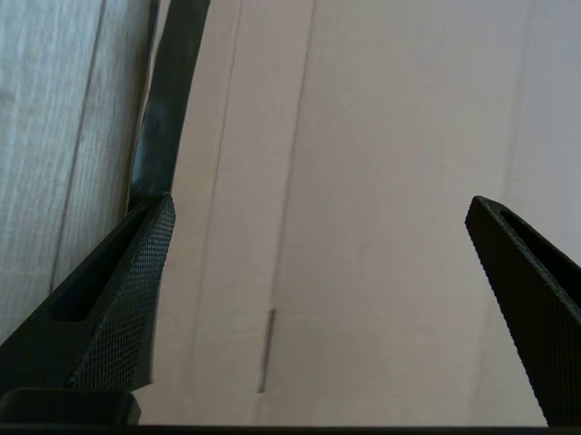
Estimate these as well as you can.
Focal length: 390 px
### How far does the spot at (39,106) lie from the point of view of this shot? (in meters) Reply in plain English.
From the lens, the spot at (39,106) is about 0.123 meters away.

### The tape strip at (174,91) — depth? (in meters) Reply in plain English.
Relative to the camera, the tape strip at (174,91) sits at a depth of 0.146 meters.

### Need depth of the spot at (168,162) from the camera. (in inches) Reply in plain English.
The spot at (168,162) has a depth from the camera of 5.7 inches.

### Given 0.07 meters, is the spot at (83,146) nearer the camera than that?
no

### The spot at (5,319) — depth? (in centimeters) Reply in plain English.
In this image, the depth of the spot at (5,319) is roughly 11.8 centimeters.

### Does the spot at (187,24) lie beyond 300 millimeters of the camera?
no

